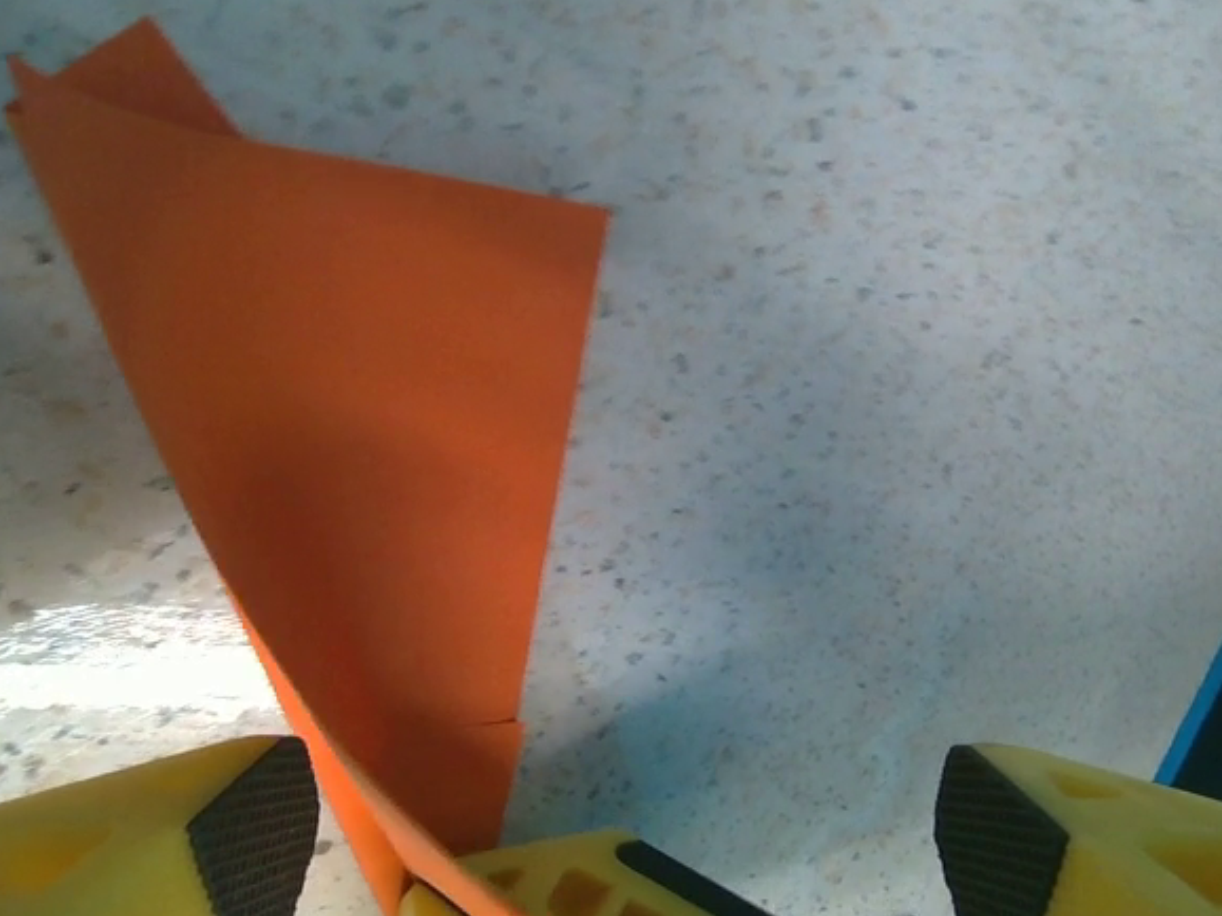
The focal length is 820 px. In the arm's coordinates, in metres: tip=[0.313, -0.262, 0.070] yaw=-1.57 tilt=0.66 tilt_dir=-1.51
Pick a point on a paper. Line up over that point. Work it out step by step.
Paper: at (340, 435)
Going straight down, the gripper lands at: (414, 572)
Gap right in the image ≈ -0.008 m
Gap up in the image ≈ 0.027 m
Image right, in the arm's axes = (cos(yaw), sin(yaw)) = (cos(-1.57), sin(-1.57)) = (0.001, -1.000)
Image up, in the arm's axes = (-sin(yaw), cos(yaw)) = (1.000, 0.001)
Move = gap right · image right + gap up · image up = -0.008 · (0.001, -1.000) + 0.027 · (1.000, 0.001) = (0.027, 0.008) m
Target = tip + move = (0.313, -0.262) + (0.027, 0.008) = (0.340, -0.254) m
Distance to move = √(0.027² + 0.008²) = 0.028 m
Already lined up (within 0.02 m)? 0.028 ≥ 0.02, so no
